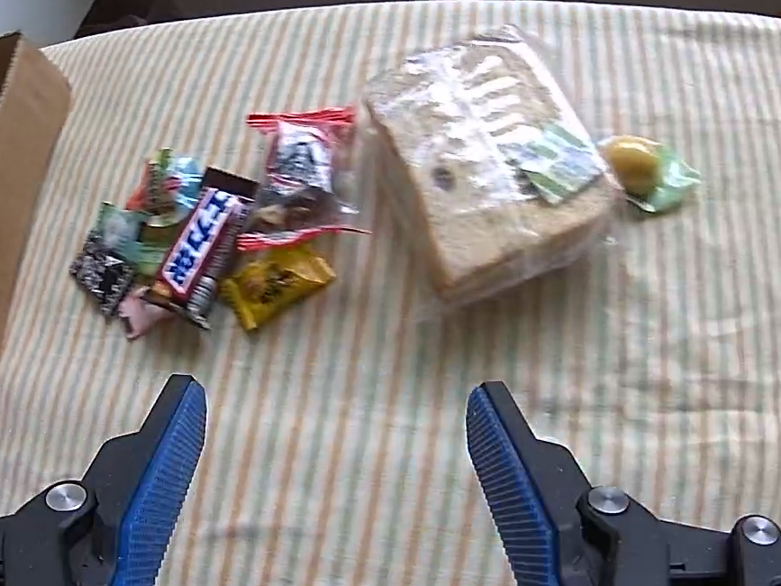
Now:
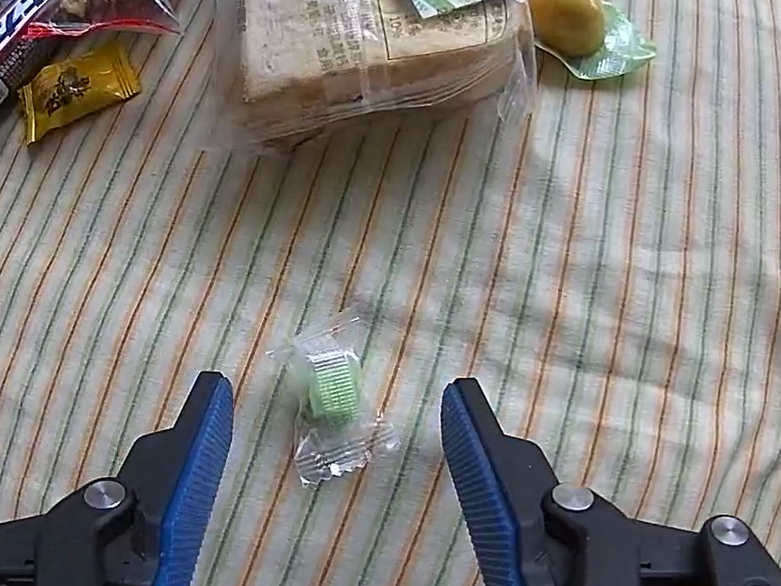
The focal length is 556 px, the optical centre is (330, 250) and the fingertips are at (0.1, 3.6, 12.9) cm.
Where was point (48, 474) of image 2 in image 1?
[332, 574]
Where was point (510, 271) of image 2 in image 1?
[631, 359]
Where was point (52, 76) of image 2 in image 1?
[259, 272]
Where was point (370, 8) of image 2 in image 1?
[523, 209]
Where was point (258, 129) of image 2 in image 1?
[453, 301]
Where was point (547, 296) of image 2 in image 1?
[656, 369]
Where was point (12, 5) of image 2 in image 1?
[195, 212]
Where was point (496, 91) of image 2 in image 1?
[600, 239]
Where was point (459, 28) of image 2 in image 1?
[577, 207]
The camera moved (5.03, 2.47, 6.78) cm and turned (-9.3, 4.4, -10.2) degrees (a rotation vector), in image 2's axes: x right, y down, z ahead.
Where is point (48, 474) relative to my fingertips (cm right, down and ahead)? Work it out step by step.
Match in image 1: (332, 574)
Lens distortion: too large to triangulate
Estimated depth ≈ 14.2 cm
Right of the camera ≈ -8.5 cm
Down from the camera ≈ 6.8 cm
From the fingertips = (right, down, depth) - fingertips = (-8.5, 6.8, 14.2) - (0.1, 3.6, 12.9) = (-8.6, 3.2, 1.3) cm
Would the fingertips close on that exact spot? no
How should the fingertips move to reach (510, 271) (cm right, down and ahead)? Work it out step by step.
Match in image 1: (631, 359)
Lens distortion: too large to triangulate
Estimated depth ≈ 14.3 cm
Right of the camera ≈ 4.8 cm
Down from the camera ≈ 0.6 cm
From the fingertips = (right, down, depth) - fingertips = (4.8, 0.6, 14.3) - (0.1, 3.6, 12.9) = (4.7, -3.0, 1.4) cm
Would the fingertips close on that exact spot? no
